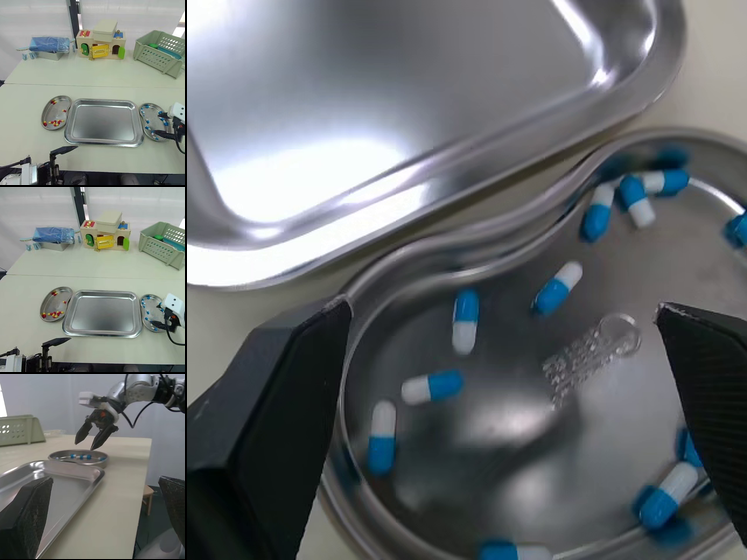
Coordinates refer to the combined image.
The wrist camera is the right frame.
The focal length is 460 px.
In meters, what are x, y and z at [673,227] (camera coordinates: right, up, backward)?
(0.076, 0.019, -0.166)

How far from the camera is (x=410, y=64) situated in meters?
0.180

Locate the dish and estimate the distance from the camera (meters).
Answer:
(587, 385), 0.149 meters

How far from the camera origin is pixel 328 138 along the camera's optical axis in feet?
0.553

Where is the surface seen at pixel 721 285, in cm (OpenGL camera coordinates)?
(9.1, -0.2, -16.1)

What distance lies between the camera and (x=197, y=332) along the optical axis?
149 mm

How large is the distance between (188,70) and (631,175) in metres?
0.170

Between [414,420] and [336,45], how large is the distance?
0.146m

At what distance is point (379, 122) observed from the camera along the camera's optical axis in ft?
0.563

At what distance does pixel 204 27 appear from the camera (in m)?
0.178

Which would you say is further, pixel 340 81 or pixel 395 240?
pixel 340 81

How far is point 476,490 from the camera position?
0.137 m

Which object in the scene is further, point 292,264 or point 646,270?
point 646,270

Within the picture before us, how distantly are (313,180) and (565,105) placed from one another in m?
0.100

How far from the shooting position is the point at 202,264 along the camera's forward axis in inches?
5.13

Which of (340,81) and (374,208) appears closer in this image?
(374,208)

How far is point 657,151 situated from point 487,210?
63mm

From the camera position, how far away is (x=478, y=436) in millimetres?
142
